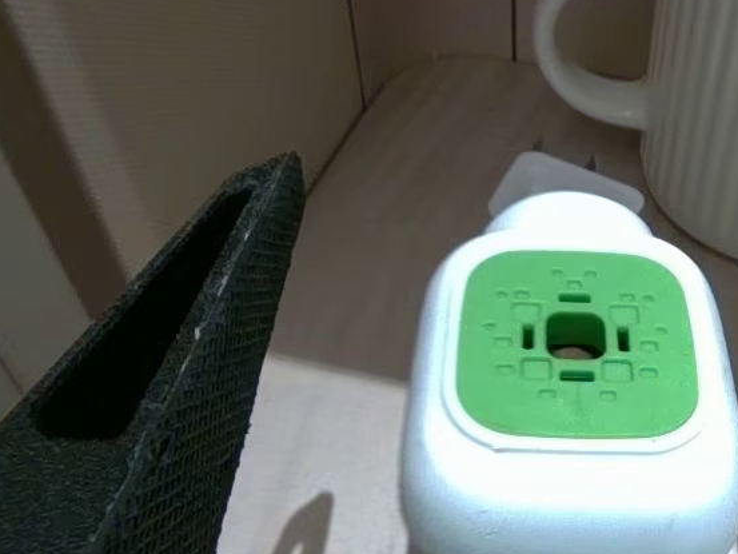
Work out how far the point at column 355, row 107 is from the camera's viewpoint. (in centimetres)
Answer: 31.1 cm
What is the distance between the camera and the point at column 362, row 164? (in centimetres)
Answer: 29.5 cm
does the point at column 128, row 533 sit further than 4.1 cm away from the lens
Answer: Yes
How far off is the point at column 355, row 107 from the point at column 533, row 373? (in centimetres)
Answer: 20.3 cm
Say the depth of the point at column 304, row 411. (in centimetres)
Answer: 22.8 cm
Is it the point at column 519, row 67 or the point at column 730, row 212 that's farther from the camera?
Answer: The point at column 519, row 67
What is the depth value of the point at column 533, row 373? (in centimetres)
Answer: 12.4 cm
